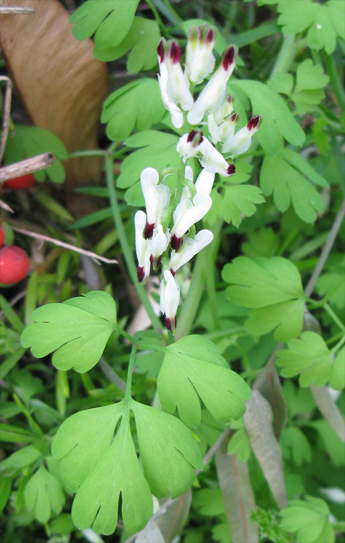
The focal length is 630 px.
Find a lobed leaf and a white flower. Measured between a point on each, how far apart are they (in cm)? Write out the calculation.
Lobed leaf: at (72, 330), depth ≈ 9.3 cm
White flower: at (173, 81), depth ≈ 7.9 cm
Difference in the image plane ≈ 3.6 cm
Depth difference = 9.3 - 7.9 = 1.4 cm
Distance = √(difference in the image plane² + depth difference²) = √(3.6² + 1.4²) = 3.9 cm
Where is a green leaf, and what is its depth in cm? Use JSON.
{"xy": [121, 463], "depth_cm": 8.9}
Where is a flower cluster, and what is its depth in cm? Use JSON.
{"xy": [188, 148], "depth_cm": 8.0}
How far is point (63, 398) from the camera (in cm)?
12.7
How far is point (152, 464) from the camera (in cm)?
8.9
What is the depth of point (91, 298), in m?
0.097
